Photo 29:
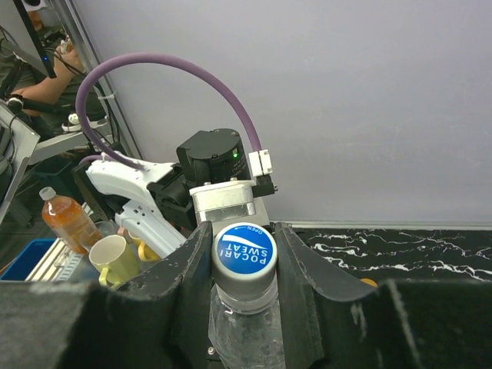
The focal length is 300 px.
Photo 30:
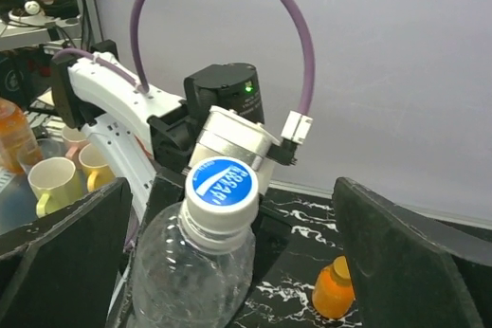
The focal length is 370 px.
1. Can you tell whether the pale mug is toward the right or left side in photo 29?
Left.
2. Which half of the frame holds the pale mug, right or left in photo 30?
Left.
